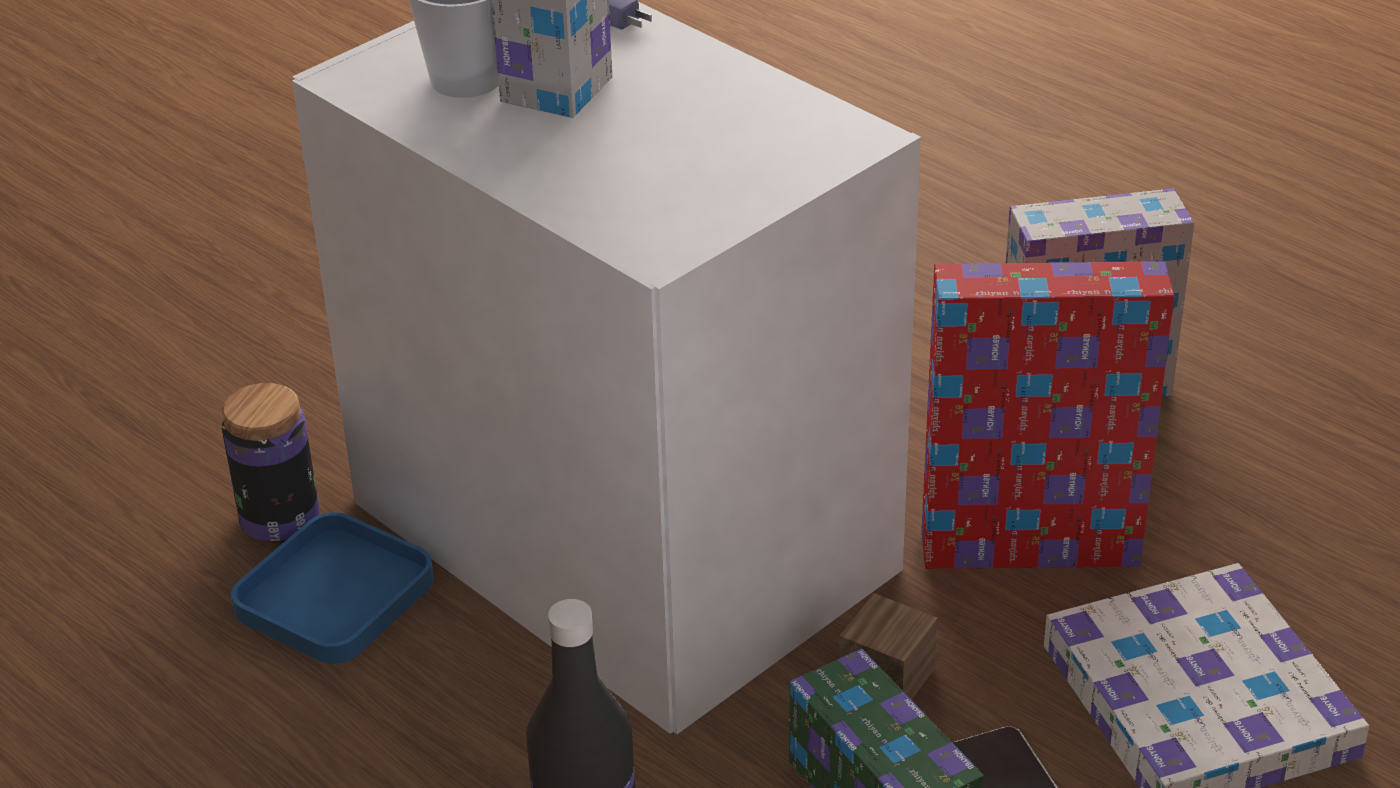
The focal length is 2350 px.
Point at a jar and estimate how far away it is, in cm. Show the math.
Pixel: (269, 461)
Endpoints: (257, 384), (282, 540)
Size in pixels = √((282 - 257)² + (540 - 384)²) = 158 px
Actual size ≈ 14.5 cm
Distance from the camera = focal length × actual size / size in pixels = 2350 × 14.5 / 158 = 215.7 cm
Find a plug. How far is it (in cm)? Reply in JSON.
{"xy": [626, 13], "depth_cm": 194.5}
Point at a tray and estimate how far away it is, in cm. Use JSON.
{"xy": [332, 587], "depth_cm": 207.9}
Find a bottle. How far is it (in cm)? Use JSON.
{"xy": [578, 714], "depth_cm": 164.2}
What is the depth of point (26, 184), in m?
2.62
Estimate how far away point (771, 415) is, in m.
1.83
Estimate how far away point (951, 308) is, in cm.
190.9
